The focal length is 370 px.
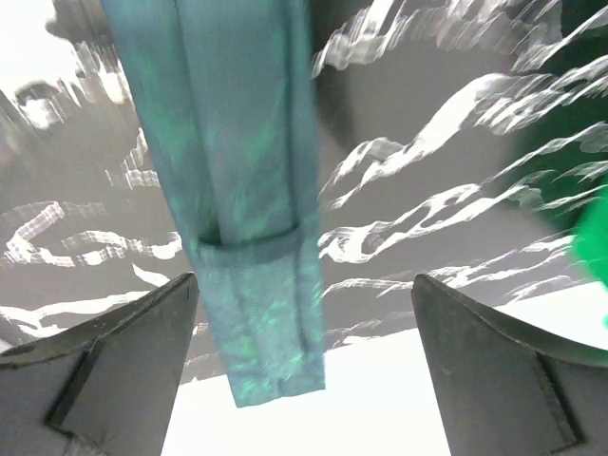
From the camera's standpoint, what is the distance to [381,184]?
178 millimetres

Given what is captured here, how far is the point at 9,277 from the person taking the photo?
177mm

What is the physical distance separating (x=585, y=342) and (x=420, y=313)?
26.1cm

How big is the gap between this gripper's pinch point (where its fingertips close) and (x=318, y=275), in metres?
0.07

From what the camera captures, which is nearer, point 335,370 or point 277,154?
point 277,154

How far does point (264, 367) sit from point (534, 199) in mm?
198

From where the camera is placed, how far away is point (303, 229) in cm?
18.4

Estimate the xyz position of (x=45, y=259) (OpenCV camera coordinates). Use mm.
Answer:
(-123, 13, 173)

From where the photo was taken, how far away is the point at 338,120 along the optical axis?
150mm

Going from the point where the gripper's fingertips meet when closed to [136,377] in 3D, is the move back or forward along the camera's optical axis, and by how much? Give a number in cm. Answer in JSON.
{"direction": "back", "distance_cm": 5.3}

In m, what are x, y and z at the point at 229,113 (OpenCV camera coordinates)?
(-0.028, -0.043, 0.134)

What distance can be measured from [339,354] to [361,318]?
1.99 inches

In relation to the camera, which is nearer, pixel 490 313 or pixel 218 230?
pixel 490 313

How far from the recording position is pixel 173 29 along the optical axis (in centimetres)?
11.3

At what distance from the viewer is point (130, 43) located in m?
0.11

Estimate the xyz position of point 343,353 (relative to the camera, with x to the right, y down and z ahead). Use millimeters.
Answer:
(28, 97, 296)

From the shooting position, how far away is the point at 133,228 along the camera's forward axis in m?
0.17

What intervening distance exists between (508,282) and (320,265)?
148 mm

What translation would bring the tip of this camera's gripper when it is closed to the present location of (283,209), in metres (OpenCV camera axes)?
(-0.009, -0.030, 0.021)

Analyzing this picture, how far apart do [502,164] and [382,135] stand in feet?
0.23

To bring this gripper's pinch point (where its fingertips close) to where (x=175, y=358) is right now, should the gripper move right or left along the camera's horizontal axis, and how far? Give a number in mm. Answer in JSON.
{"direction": "left", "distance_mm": 43}

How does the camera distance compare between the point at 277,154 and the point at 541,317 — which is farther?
the point at 541,317

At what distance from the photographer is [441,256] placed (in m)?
0.23

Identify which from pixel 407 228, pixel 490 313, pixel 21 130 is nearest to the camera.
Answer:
pixel 490 313

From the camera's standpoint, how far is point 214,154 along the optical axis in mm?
143

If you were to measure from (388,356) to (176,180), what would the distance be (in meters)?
0.24

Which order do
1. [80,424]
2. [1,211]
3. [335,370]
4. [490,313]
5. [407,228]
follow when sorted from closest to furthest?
1. [80,424]
2. [490,313]
3. [1,211]
4. [407,228]
5. [335,370]
